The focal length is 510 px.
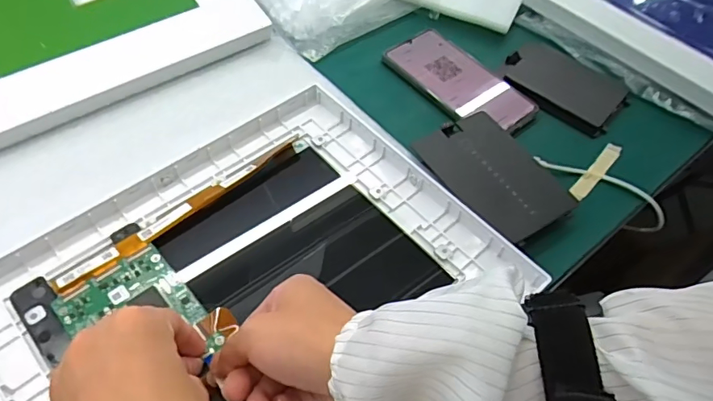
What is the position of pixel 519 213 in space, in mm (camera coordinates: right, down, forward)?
(125, 10, 389)

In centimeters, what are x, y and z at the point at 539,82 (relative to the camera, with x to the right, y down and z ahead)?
(18.3, -11.9, 51.0)

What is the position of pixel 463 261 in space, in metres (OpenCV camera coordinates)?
(0.078, 0.044, 0.368)

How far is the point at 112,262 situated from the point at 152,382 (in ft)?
0.492

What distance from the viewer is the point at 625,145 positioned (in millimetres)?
460

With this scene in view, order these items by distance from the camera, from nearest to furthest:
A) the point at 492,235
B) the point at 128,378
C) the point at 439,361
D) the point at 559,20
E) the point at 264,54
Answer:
the point at 439,361, the point at 128,378, the point at 492,235, the point at 264,54, the point at 559,20

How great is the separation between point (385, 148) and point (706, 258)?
73.1cm

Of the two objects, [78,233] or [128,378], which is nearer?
[128,378]

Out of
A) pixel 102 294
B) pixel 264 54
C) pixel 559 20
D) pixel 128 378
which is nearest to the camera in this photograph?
pixel 128 378

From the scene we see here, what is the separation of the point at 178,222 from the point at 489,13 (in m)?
0.384

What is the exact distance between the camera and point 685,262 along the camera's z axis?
836 mm

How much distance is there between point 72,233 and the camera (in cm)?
35.9

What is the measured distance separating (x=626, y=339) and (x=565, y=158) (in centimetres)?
28.9

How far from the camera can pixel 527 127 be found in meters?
0.469

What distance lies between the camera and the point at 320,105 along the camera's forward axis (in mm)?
451

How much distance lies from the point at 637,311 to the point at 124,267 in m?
0.300

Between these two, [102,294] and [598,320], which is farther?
[102,294]

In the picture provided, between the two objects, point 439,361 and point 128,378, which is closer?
point 439,361

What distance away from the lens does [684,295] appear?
196 mm

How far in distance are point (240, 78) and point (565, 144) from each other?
306mm

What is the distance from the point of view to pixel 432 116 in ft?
1.484

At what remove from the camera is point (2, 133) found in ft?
1.306

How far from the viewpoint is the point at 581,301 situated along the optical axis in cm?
21.8
